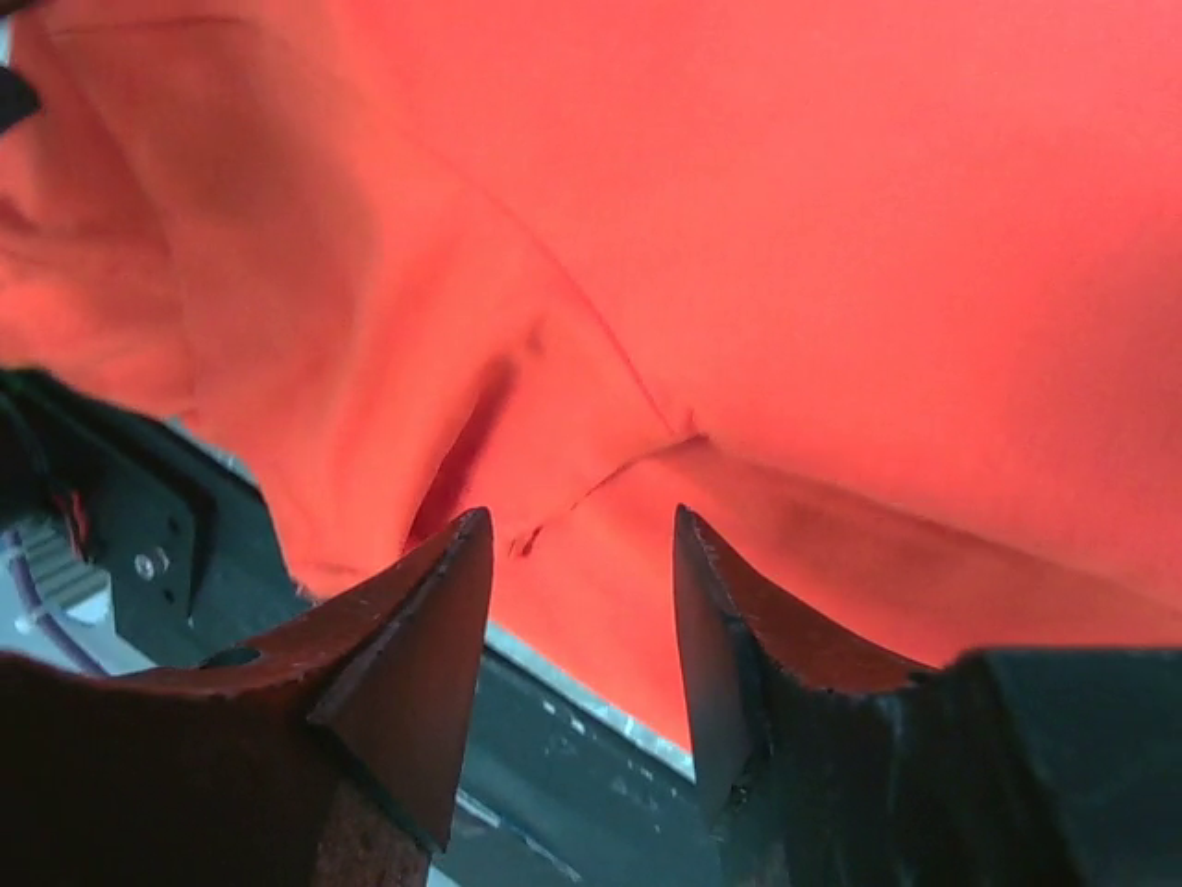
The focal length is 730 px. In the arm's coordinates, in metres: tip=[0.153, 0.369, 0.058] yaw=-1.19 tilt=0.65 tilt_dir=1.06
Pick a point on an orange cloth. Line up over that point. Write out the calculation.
Orange cloth: at (809, 272)
Where the gripper would land: (662, 451)
Gap right in the image ≈ 0.032 m
Gap up in the image ≈ 0.048 m
Image right, in the arm's axes = (cos(yaw), sin(yaw)) = (cos(-1.19), sin(-1.19)) = (0.372, -0.928)
Image up, in the arm's axes = (-sin(yaw), cos(yaw)) = (0.928, 0.372)
Move = gap right × image right + gap up × image up = 0.032 × (0.372, -0.928) + 0.048 × (0.928, 0.372) = (0.056, -0.012) m
Goal = tip + move = (0.153, 0.369) + (0.056, -0.012) = (0.209, 0.357) m
Length of the move = √(0.056² + (-0.012)²) = 0.057 m
Already lined up (within 0.02 m)? 0.057 ≥ 0.02, so no
